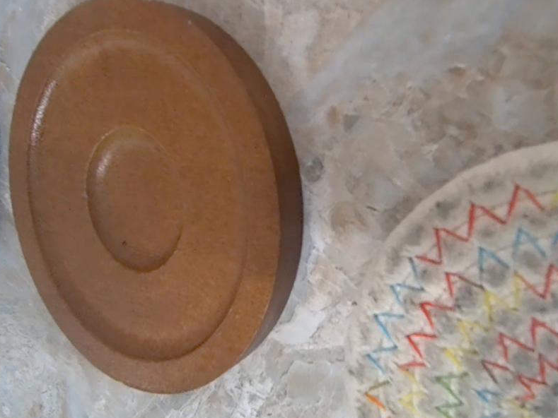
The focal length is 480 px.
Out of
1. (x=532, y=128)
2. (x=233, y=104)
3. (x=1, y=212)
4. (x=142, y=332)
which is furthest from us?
(x=1, y=212)

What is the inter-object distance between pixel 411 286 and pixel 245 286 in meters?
0.044

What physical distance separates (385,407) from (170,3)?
110 mm

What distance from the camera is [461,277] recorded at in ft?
0.323

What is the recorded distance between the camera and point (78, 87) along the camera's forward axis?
0.502ft

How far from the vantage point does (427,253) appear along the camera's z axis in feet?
0.334

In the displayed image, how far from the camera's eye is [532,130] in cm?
9.2

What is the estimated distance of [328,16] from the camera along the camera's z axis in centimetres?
11.4

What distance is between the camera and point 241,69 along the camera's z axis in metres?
0.119

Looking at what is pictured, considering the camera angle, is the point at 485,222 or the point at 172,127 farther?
the point at 172,127

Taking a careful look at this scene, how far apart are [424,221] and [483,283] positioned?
1.7cm

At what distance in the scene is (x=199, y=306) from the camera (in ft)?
0.460

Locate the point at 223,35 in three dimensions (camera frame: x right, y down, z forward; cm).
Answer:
(-1.4, -4.2, 12.6)

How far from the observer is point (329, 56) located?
4.54 inches

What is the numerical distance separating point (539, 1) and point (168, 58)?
9.0 cm

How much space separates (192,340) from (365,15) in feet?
0.315

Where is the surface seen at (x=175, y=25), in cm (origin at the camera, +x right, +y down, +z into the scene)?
(-2.6, -4.4, 12.5)

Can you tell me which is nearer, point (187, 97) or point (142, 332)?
point (187, 97)

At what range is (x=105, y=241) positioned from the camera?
16.1 centimetres

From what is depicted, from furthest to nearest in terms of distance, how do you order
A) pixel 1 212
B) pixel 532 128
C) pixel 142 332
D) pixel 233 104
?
pixel 1 212 → pixel 142 332 → pixel 233 104 → pixel 532 128

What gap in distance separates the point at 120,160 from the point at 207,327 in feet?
0.179

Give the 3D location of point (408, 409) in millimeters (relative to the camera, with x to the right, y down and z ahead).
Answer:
(31, 44, 110)
